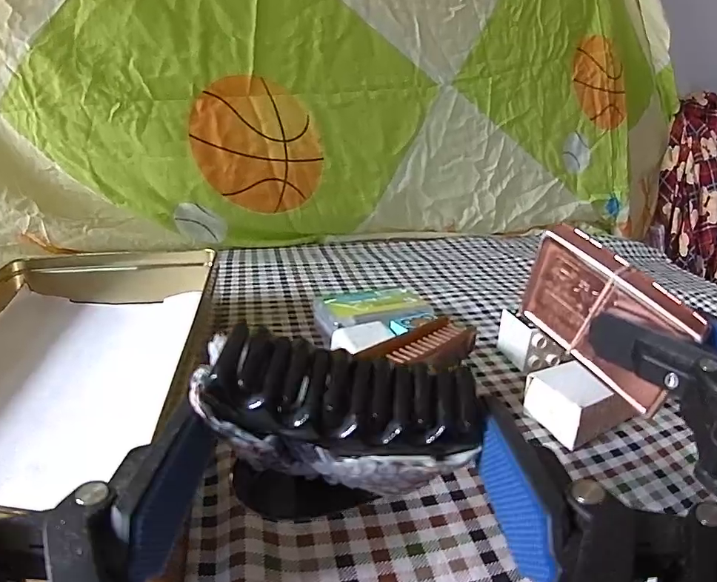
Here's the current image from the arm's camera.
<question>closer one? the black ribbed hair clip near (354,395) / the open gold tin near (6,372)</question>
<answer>the black ribbed hair clip</answer>
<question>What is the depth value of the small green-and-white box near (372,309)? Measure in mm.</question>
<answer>approximately 316 mm</answer>
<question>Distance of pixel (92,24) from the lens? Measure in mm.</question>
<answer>approximately 360 mm</answer>
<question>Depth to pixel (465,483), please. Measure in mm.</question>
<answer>approximately 189 mm</answer>
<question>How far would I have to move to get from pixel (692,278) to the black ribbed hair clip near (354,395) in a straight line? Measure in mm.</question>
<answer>approximately 620 mm</answer>
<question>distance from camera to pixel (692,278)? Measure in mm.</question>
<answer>approximately 508 mm</answer>
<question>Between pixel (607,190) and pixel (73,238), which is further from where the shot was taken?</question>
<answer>pixel (607,190)</answer>
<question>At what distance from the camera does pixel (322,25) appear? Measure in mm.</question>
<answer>approximately 452 mm</answer>
